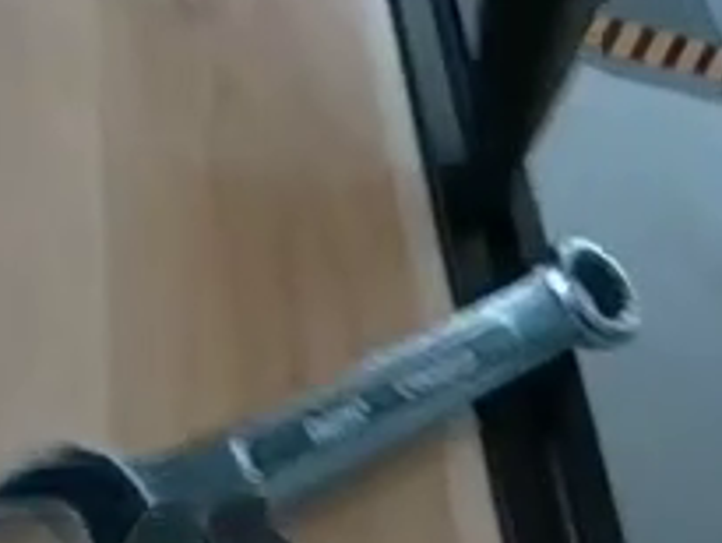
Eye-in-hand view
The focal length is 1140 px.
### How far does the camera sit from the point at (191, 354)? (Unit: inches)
5.4 inches

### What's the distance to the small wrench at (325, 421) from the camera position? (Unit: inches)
5.4 inches

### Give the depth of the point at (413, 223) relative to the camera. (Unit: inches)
6.7 inches

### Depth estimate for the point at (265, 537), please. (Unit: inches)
3.8 inches

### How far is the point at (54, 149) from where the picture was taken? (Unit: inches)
5.5 inches

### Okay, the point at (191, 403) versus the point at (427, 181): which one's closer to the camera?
the point at (191, 403)

